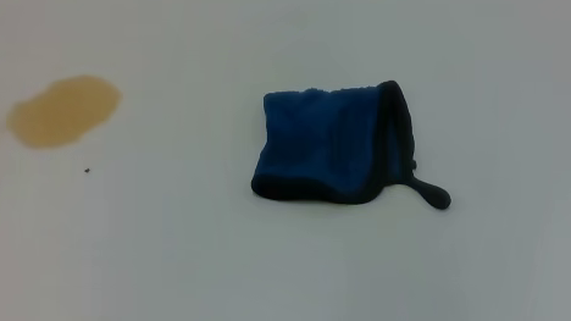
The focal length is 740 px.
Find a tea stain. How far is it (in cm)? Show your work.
Position in the image: (64, 111)
Endpoints: (17, 138), (112, 84)
Span in pixels = √((112 − 17)² + (138 − 84)²) = 109 px
Actual span ≈ 9.0 cm
Distance = focal length × actual span / span in pixels = 740 × 9.0 / 109 = 61.1 cm
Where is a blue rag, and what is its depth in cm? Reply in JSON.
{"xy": [331, 145], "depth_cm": 57.4}
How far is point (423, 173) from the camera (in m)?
0.577
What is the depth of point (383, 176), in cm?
56.6
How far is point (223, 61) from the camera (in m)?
0.647
